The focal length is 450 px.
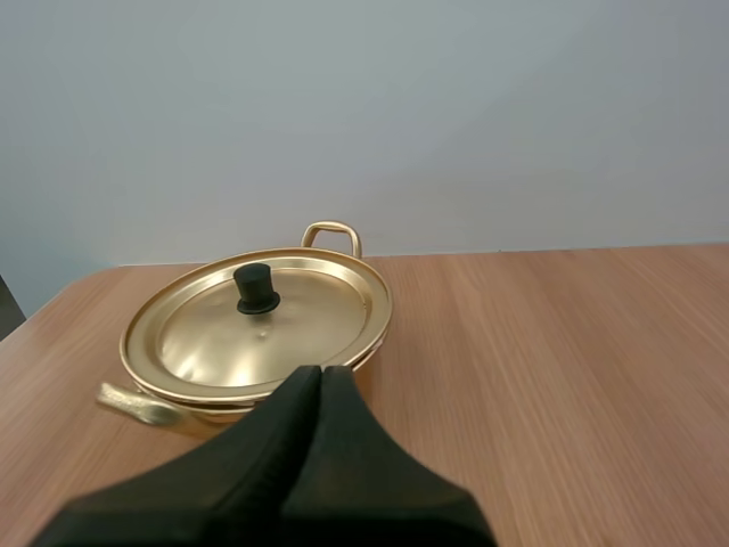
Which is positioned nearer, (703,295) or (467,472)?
(467,472)

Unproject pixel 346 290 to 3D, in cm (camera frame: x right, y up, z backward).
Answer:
(-1.8, -1.2, -30.6)

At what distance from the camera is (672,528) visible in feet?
0.72

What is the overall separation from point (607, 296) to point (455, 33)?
0.902ft

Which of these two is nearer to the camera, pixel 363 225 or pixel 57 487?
pixel 57 487

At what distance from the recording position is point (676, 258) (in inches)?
17.95

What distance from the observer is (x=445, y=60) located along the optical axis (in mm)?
403

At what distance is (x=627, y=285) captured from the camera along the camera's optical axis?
0.42m

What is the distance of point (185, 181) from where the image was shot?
46.3cm

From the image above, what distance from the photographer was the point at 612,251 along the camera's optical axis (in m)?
0.48

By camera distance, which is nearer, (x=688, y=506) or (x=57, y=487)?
(x=688, y=506)

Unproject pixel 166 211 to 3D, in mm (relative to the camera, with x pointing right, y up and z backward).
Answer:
(-224, 67, -480)

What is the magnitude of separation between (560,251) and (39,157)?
1.828 ft

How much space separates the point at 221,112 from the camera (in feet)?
1.40

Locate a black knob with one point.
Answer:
(256, 290)

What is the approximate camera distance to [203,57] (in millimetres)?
402

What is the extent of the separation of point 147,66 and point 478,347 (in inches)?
15.28

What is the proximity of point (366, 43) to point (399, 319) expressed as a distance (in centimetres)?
24.9
